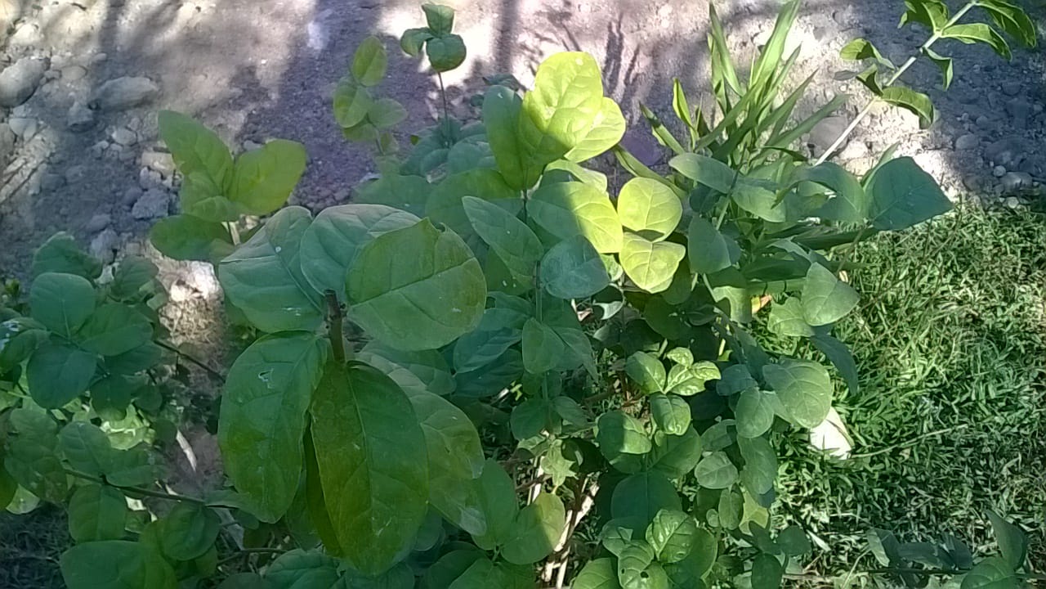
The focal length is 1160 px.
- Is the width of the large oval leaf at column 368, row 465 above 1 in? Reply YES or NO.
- YES
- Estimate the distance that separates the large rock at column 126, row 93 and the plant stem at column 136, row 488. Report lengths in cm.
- Approximately 84.3 cm
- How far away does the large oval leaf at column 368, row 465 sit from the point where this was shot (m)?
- Approximately 0.496 m
